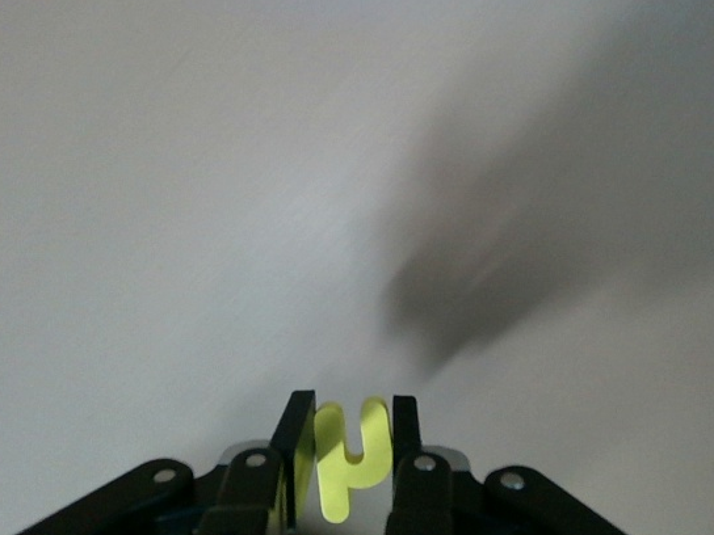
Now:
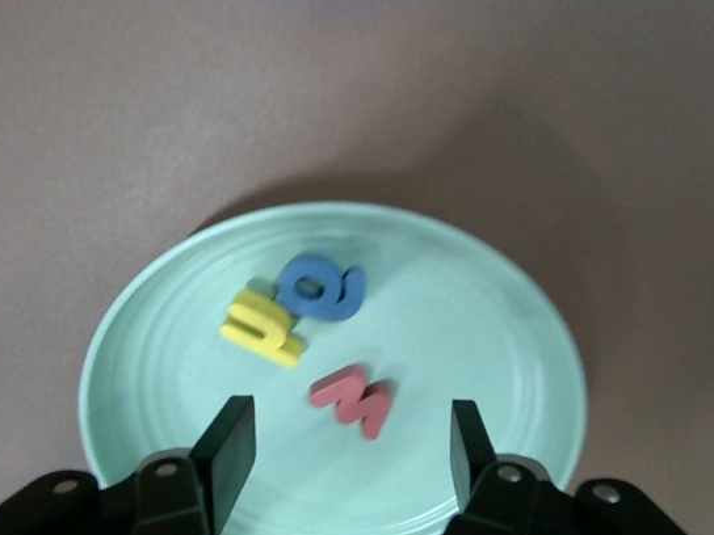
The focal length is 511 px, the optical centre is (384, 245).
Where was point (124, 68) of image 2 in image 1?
[62, 427]
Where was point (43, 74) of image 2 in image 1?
[21, 431]
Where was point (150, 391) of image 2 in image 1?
out of view
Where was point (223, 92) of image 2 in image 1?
[121, 440]
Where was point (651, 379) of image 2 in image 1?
out of view
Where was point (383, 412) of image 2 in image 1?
out of view
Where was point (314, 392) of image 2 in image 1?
out of view
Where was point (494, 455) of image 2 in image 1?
on the gripper
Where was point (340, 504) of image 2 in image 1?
out of view
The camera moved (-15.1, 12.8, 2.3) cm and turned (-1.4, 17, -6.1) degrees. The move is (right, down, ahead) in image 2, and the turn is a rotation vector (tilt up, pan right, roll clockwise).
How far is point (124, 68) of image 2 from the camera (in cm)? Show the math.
In image 1: (62, 427)
Lens distortion: small
Without the rotation = (62, 427) rotated by (1.4, -17, 6.1) degrees = (-228, 410)
Disparity in x = -228 - 124 = -352 px
Pixels from centre = -228 - 384 = -612 px
Depth = (focal length * move right - pixels from centre * move ahead) / disparity = (511 * (-15.1) - (-612) * 2.3) / (-352) = (-7716.1 - (-1407.6)) / (-352) = -6308.5 / (-352) = 17.9 cm
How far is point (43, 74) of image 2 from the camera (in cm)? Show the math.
In image 1: (21, 431)
Lens distortion: small
Without the rotation = (21, 431) rotated by (1.4, -17, 6.1) degrees = (-300, 415)
Disparity in x = -300 - 43 = -343 px
Pixels from centre = -300 - 384 = -684 px
Depth = (focal length * move right - pixels from centre * move ahead) / disparity = (511 * (-15.1) - (-684) * 2.3) / (-343) = (-7716.1 - (-1573.2)) / (-343) = -6142.9 / (-343) = 17.9 cm
